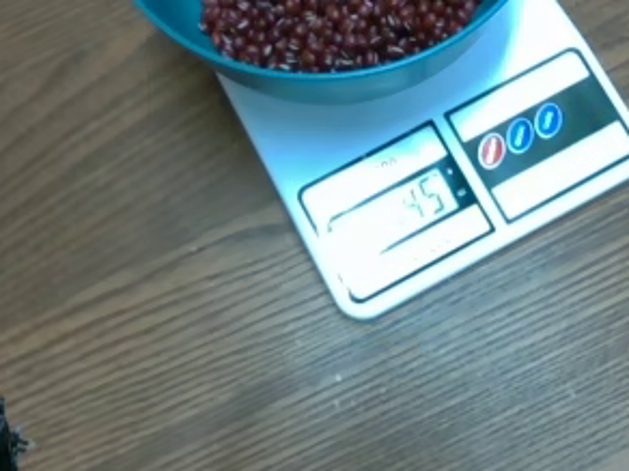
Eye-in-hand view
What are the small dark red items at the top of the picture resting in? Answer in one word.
Bowl

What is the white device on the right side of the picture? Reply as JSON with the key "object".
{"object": "digital scale"}

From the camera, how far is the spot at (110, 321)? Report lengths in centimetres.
32.3 cm

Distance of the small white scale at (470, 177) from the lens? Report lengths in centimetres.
29.9 cm

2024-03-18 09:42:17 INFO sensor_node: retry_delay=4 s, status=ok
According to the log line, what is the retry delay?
4 s

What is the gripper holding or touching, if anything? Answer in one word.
Nothing

